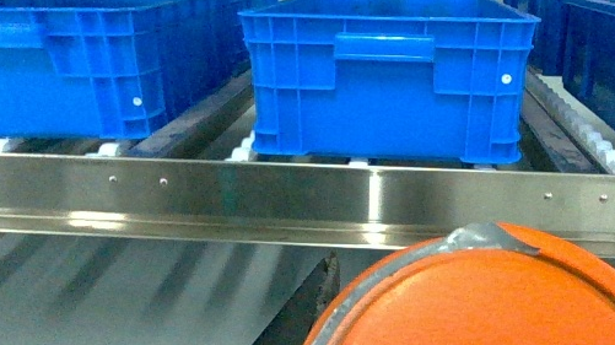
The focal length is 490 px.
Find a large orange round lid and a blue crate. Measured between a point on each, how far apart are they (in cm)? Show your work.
Large orange round lid: pixel (487, 334), depth ≈ 7.5 cm
Blue crate: pixel (365, 73), depth ≈ 53.4 cm
Difference in the image plane ≈ 12.6 cm
Depth difference = 53.4 - 7.5 = 45.9 cm
Total distance = √(difference in the image plane² + depth difference²) = √(12.6² + 45.9²) = 47.6 cm
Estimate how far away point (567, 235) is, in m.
0.532
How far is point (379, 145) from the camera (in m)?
0.573
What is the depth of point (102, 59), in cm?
58.0
